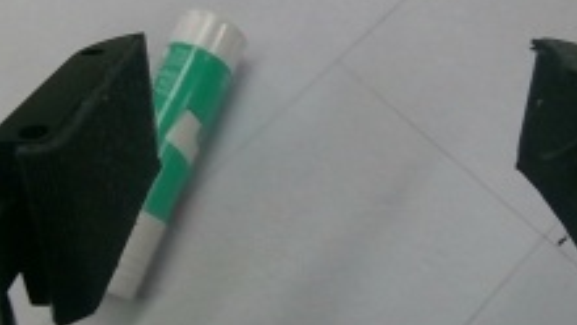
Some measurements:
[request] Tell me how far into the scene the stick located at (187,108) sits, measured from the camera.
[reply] approximately 7.2 in
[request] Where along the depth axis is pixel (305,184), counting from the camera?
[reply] approximately 7.5 in
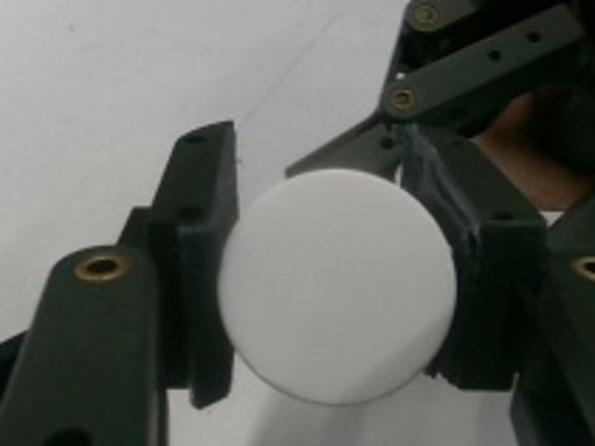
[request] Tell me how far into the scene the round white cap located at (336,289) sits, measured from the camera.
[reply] approximately 3.3 in
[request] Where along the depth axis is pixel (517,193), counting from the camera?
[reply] approximately 3.6 in
